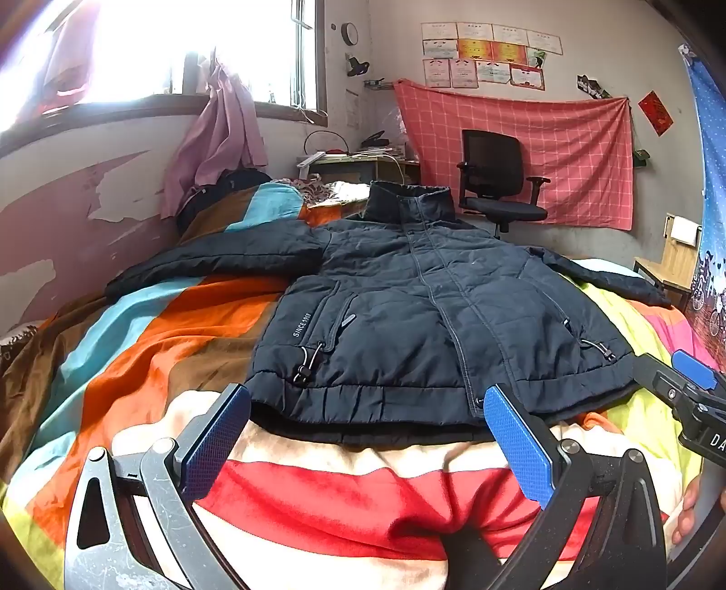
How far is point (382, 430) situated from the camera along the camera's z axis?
0.215 meters

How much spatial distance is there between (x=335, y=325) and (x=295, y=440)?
13.9 cm

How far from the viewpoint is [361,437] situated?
0.213 m

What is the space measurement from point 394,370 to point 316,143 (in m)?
1.404

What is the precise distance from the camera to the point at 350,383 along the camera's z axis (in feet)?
0.773

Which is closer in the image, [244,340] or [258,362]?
[258,362]

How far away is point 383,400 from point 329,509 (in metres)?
0.105

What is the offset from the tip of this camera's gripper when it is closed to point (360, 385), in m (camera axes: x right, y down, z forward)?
(-0.003, 0.034, 0.105)

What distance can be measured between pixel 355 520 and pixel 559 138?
230.8cm

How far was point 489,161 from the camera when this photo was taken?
1552 mm

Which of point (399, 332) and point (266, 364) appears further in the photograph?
point (399, 332)

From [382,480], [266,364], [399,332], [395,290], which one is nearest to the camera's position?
[382,480]

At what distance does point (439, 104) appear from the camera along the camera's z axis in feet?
5.237

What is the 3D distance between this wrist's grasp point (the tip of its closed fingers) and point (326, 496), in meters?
0.097

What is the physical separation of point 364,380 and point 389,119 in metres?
2.197

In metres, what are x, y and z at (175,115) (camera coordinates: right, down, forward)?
(-0.593, -0.598, 0.572)

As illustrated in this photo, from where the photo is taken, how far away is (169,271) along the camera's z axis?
1.233 feet

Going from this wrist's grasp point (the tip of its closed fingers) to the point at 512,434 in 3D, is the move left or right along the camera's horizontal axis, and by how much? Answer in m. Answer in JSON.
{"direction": "right", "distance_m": 0.052}

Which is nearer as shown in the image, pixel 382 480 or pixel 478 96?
pixel 382 480

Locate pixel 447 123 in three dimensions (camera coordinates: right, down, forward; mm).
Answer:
(597, -1312, 1646)

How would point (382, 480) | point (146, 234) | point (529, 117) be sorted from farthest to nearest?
point (529, 117) > point (146, 234) > point (382, 480)

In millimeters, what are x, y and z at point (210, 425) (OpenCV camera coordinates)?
(-51, 40, 77)

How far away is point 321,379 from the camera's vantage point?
238mm

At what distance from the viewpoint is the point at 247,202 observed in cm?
67.8

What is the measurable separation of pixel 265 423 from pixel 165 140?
0.876 meters

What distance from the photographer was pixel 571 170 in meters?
1.449

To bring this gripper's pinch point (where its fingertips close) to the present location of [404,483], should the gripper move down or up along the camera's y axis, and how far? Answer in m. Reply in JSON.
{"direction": "down", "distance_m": 0.094}
